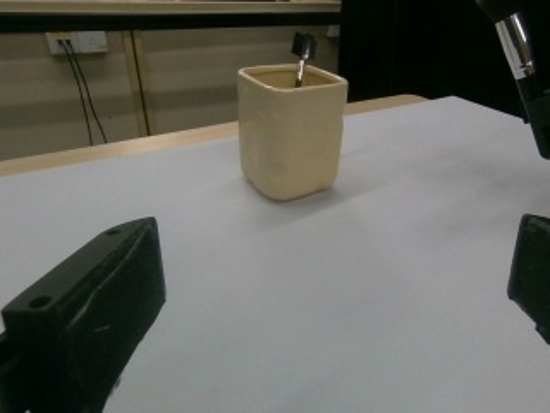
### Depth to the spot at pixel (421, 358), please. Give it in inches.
8.4 in

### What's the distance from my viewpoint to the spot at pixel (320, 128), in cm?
32.7 cm

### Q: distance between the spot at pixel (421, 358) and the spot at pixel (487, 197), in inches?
9.2 in

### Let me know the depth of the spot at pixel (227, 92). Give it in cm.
167.7 cm

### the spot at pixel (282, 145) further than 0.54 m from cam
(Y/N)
N

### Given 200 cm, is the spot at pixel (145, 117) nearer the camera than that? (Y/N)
Y

